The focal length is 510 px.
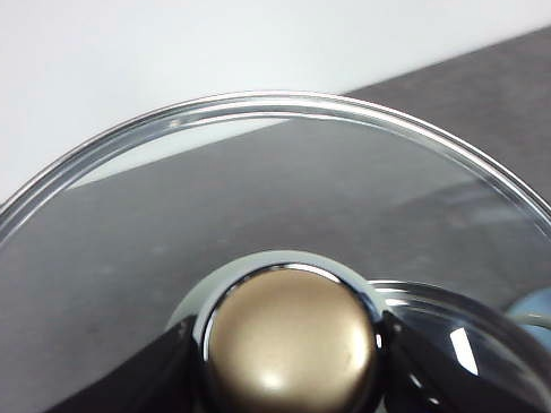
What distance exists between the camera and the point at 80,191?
769 mm

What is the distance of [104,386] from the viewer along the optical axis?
0.09m

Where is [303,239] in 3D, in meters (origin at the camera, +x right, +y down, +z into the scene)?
(0.035, 0.041, 0.640)

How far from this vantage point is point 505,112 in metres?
0.80

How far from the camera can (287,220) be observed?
2.201ft

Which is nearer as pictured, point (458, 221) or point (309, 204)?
point (458, 221)

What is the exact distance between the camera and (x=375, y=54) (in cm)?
87.2

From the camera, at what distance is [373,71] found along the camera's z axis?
2.924 feet

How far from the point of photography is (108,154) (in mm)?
164

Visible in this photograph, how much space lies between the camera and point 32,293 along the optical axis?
62.9 centimetres

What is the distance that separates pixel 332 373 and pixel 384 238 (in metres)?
0.54

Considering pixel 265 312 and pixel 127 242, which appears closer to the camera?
pixel 265 312

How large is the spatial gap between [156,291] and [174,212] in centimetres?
13.7

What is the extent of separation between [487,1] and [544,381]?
2.694ft

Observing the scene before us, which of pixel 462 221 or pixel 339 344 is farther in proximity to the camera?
pixel 462 221

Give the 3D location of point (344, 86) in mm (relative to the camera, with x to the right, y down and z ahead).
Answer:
(118, -205, 883)

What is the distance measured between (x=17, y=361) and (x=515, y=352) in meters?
0.51

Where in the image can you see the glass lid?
[259,190]
